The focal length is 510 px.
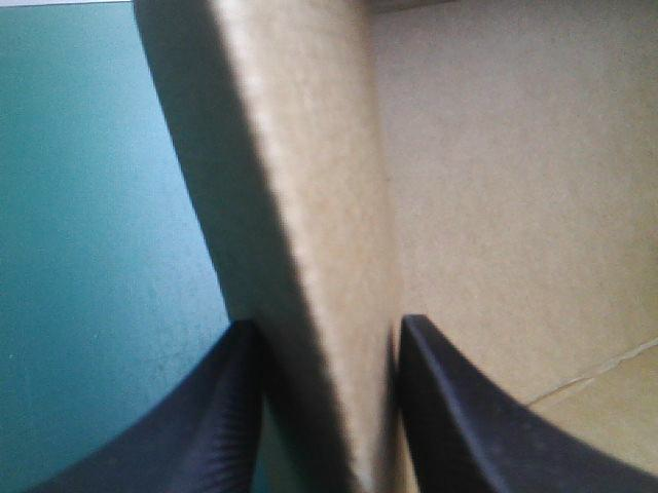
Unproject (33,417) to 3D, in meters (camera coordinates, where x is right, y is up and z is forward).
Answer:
(-0.174, -0.118, 0.307)

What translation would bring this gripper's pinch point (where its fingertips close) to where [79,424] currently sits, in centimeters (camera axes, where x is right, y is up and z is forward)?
(-14.9, -9.1, 19.0)

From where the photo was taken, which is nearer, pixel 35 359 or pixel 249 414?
pixel 249 414

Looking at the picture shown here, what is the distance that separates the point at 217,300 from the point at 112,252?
82 mm

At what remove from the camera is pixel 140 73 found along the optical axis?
450 mm

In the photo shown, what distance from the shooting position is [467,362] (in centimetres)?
9.3

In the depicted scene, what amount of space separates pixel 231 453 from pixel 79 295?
29.9cm

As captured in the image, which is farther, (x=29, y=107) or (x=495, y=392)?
(x=29, y=107)

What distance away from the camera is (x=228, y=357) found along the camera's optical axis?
0.315 ft

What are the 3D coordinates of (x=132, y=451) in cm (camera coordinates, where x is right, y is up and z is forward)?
(-2.6, -3.1, 6.9)

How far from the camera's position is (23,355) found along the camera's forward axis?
1.056ft

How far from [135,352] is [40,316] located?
0.216ft

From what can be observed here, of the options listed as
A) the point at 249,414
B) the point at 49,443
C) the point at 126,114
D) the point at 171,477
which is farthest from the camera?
the point at 126,114

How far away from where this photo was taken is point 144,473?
0.206ft

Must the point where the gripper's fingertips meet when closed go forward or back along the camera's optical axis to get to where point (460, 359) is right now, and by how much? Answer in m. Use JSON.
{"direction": "back", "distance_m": 0.026}

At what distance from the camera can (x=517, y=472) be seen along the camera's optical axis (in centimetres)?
6.0

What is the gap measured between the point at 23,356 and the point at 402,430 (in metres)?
0.291

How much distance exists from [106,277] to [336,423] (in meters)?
0.304

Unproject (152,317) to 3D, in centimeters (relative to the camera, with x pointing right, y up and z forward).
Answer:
(-11.7, -6.6, 34.7)

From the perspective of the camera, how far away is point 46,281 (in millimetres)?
346

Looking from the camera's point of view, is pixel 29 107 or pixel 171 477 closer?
pixel 171 477

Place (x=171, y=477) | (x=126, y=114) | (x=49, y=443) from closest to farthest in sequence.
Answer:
(x=171, y=477)
(x=49, y=443)
(x=126, y=114)

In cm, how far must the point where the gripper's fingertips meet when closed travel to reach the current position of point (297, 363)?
2.3

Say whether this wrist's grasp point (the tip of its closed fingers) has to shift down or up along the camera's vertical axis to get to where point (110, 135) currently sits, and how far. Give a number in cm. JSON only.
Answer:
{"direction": "up", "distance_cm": 10.1}

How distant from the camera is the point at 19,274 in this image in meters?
0.345

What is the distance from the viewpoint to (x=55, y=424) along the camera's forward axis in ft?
1.009
